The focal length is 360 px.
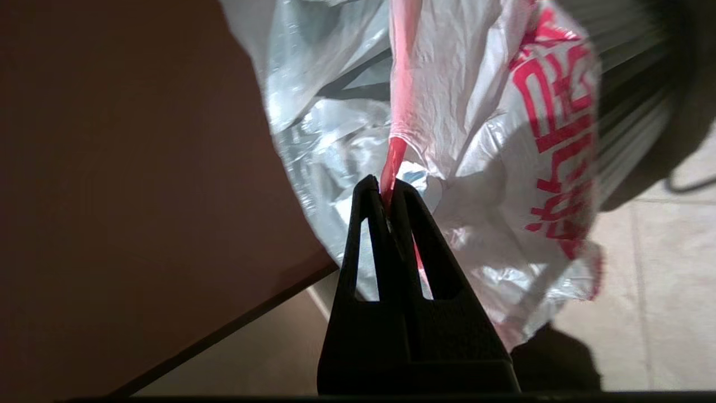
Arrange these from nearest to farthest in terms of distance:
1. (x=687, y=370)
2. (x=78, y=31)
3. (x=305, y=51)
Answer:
(x=305, y=51) < (x=687, y=370) < (x=78, y=31)

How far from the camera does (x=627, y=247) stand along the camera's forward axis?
0.378 metres

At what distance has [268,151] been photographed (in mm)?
786

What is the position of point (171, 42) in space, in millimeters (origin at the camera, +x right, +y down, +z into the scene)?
(-353, -297, 665)

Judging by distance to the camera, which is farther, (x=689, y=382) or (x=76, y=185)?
(x=76, y=185)

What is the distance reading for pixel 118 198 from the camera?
626 mm

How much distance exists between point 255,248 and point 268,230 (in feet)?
0.156

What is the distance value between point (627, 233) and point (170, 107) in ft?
2.409

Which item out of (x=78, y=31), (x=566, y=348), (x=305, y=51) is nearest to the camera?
(x=305, y=51)

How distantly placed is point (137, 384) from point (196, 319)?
15.1cm

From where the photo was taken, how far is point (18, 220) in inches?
21.58

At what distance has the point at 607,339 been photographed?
438 mm

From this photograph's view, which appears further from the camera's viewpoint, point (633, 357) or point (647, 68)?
point (633, 357)

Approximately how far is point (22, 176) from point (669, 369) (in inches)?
35.73

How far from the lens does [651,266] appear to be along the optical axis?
367 millimetres

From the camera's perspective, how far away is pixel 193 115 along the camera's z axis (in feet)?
2.274

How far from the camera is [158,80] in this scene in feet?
2.149

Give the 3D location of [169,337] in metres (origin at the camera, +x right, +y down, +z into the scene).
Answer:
(-0.369, 0.263, 0.688)

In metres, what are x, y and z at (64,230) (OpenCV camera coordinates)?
(-0.488, 0.049, 0.585)

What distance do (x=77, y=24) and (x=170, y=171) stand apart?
0.270 meters

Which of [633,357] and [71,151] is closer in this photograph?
[633,357]

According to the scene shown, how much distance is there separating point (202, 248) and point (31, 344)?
0.291m

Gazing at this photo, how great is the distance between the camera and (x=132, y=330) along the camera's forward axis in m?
0.653
